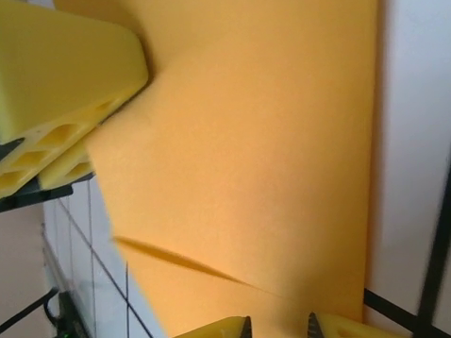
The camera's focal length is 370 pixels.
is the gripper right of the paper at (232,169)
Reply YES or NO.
YES

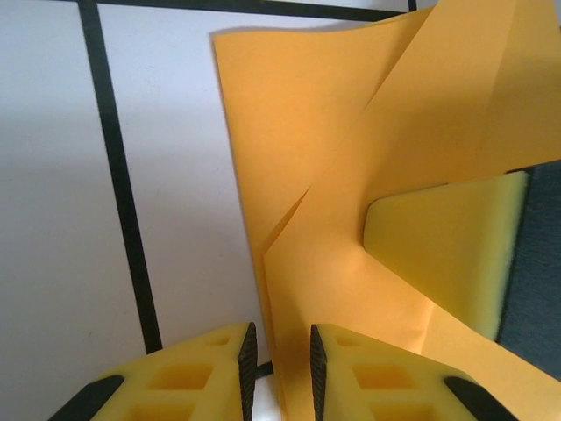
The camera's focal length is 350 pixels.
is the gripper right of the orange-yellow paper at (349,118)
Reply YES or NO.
NO

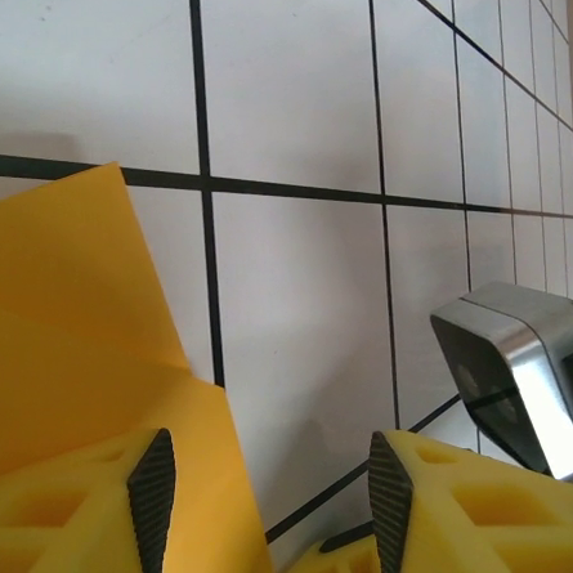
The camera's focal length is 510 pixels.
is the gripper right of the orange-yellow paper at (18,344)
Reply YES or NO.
YES

